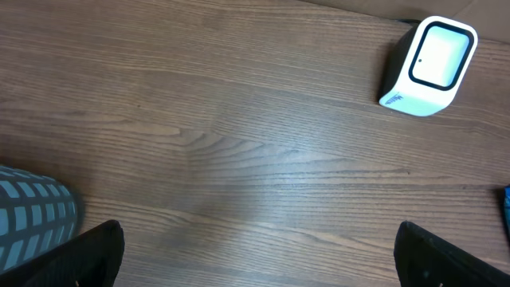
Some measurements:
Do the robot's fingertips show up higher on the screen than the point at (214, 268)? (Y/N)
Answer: Y.
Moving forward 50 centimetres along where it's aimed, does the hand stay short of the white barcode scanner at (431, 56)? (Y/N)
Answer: N.
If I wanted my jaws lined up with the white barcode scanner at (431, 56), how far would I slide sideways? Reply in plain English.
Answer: The left-right offset of the white barcode scanner at (431, 56) with respect to the end effector is 24.8 centimetres right.
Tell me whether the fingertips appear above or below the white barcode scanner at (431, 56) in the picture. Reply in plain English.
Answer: In the picture, the fingertips are below the white barcode scanner at (431, 56).
